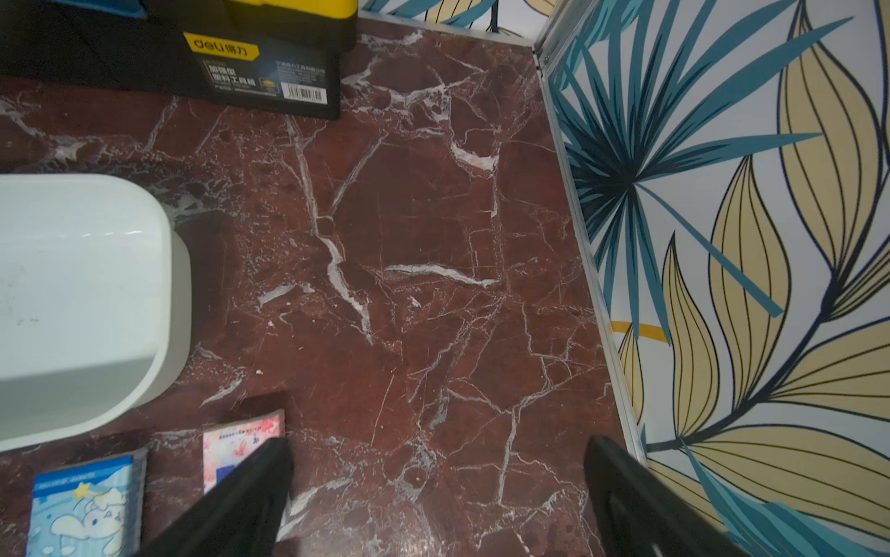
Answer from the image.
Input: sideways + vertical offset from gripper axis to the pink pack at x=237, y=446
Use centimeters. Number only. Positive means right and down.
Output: (-15.4, 12.7)
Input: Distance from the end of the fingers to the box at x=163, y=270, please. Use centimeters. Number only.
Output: 23.8
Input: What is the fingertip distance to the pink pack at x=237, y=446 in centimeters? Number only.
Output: 22.1
